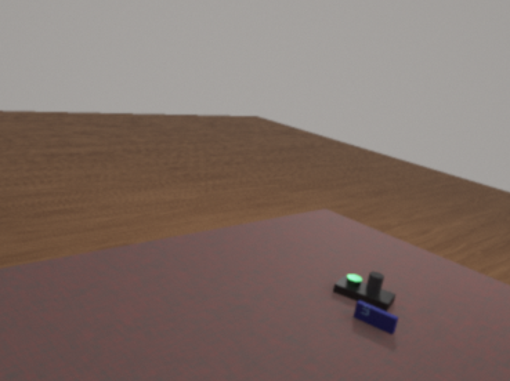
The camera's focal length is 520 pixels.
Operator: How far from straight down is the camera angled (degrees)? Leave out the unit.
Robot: 74
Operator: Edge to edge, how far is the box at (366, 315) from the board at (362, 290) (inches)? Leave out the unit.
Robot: 1.6
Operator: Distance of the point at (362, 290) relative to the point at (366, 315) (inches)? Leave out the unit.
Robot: 2.6
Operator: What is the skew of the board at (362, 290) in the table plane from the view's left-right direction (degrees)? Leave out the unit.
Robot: 29
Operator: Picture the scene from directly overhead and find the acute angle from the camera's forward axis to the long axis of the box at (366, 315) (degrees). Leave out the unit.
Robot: 58
